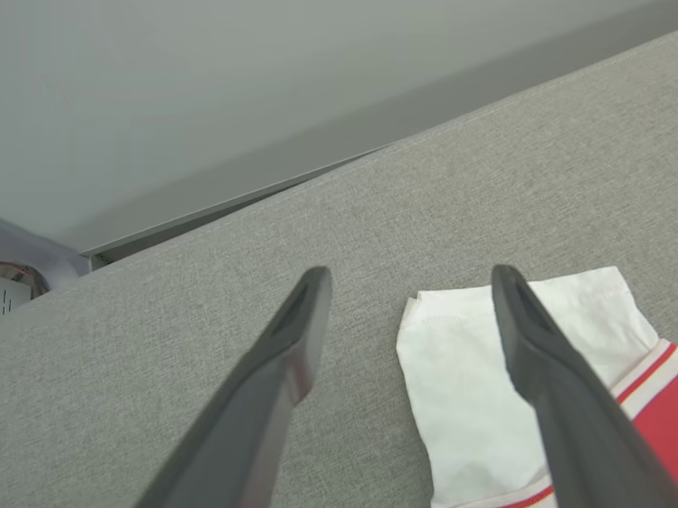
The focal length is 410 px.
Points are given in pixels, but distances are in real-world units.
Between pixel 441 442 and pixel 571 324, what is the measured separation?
94 millimetres

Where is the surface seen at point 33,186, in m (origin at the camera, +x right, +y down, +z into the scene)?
(-0.320, -0.072, 0.461)

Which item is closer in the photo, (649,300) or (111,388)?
(649,300)

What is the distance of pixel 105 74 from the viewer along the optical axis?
1.195 feet

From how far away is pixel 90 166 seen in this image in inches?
18.07

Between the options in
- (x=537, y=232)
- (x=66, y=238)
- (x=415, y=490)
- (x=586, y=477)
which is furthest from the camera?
(x=66, y=238)

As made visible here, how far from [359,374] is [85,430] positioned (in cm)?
15.6

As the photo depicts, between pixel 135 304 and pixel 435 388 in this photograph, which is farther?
pixel 135 304

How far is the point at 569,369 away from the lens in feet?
0.220

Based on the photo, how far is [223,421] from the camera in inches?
2.69

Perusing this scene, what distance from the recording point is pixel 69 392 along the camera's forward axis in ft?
0.829

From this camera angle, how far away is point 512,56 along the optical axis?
1.515 feet

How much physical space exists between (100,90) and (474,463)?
0.413m

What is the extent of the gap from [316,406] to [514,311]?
0.161 m

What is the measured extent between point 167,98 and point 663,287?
1.419ft

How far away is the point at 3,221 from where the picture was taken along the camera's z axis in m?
0.501

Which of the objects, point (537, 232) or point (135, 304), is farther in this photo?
point (135, 304)

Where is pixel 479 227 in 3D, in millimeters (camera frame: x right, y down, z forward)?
(88, -17, 244)

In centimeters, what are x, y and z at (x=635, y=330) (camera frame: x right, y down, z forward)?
(15.7, 4.1, 19.4)

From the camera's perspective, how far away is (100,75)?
0.365 meters

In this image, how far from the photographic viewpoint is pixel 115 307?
10.70 inches

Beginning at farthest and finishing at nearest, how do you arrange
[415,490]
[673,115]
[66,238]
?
[66,238], [673,115], [415,490]

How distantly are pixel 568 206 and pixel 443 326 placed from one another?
115 mm
